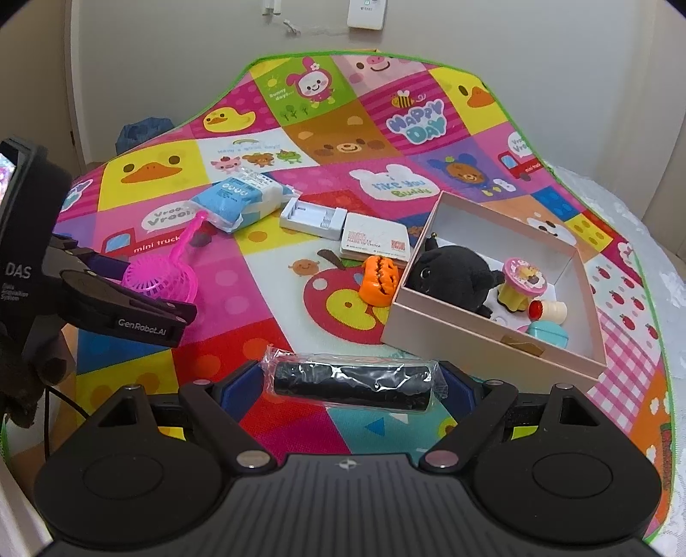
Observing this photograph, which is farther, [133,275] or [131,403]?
[133,275]

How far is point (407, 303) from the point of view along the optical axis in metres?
0.240

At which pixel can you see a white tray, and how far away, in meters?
(315, 217), 0.396 meters

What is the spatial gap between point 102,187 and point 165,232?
0.215 meters

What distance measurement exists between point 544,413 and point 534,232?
1.133 feet

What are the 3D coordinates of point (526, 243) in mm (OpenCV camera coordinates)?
(223, -57, 358)

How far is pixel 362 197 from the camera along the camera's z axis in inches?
18.35

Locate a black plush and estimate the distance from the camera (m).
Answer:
(450,277), 0.253 m

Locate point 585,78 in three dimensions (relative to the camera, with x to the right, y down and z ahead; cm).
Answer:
(91.5, -81.6, 77.2)

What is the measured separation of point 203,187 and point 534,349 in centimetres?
48.0

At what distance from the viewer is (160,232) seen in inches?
13.75

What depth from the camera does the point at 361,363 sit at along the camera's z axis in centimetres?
12.5

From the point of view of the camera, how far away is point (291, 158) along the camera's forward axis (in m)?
0.553

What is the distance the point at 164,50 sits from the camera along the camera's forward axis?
1.068m

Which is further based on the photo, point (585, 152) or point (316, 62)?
point (585, 152)

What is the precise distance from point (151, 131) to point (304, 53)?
1.070 m

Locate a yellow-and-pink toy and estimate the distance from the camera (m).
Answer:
(521, 285), 0.296 m

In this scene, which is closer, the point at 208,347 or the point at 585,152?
the point at 208,347

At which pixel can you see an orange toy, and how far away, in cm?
(380,281), 30.2 cm

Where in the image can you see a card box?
(375,242)

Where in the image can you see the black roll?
(352, 381)

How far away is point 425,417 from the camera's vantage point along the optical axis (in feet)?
0.743

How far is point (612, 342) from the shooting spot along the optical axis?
298mm
